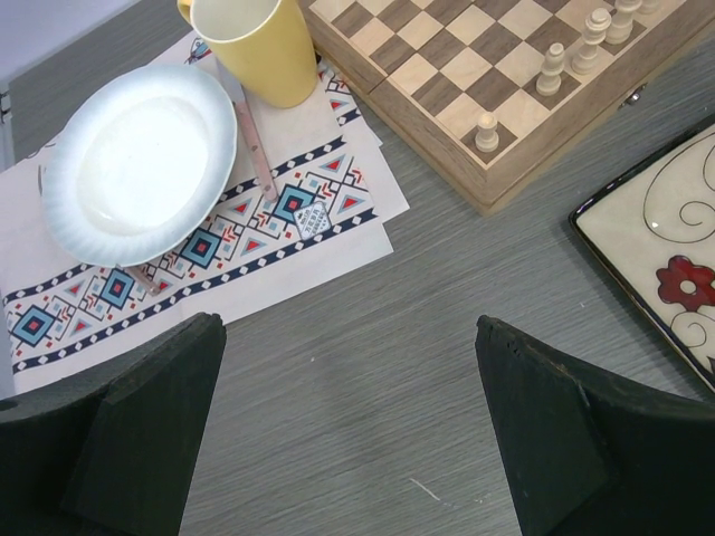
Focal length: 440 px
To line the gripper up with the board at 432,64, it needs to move 6.7 cm to the right.
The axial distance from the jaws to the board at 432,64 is 27.8 cm.
